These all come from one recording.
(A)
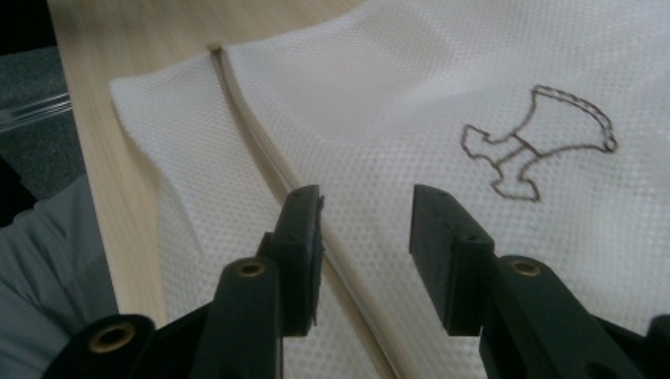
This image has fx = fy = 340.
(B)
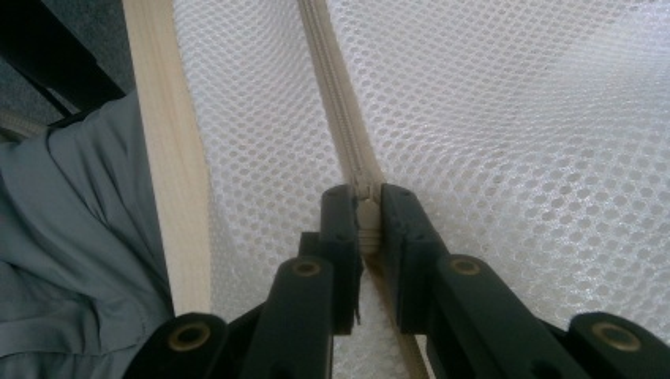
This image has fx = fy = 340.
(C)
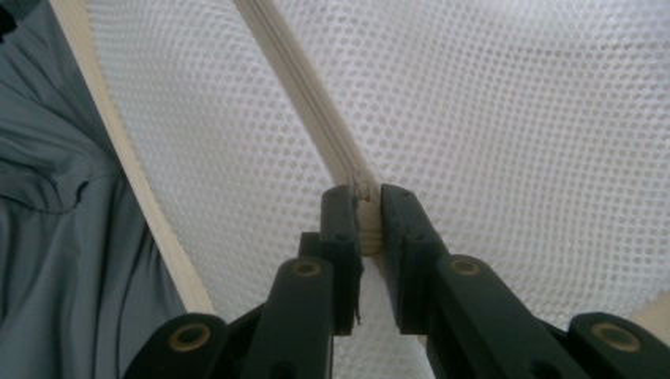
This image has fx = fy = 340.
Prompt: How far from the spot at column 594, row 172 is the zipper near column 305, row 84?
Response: Roughly 0.132m

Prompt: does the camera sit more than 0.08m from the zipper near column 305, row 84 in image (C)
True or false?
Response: True

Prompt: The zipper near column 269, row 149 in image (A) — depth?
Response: Roughly 0.194m

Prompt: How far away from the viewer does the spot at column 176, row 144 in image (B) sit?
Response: Roughly 0.163m

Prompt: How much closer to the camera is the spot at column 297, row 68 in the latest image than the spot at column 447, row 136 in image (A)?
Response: 0.031m

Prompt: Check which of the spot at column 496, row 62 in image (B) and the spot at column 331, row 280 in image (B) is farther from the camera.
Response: The spot at column 496, row 62 in image (B)

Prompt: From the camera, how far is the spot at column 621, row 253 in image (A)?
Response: Roughly 0.149m

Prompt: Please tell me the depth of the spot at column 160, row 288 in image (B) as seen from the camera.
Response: Roughly 0.209m

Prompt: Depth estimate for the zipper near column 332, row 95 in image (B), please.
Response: Roughly 0.132m

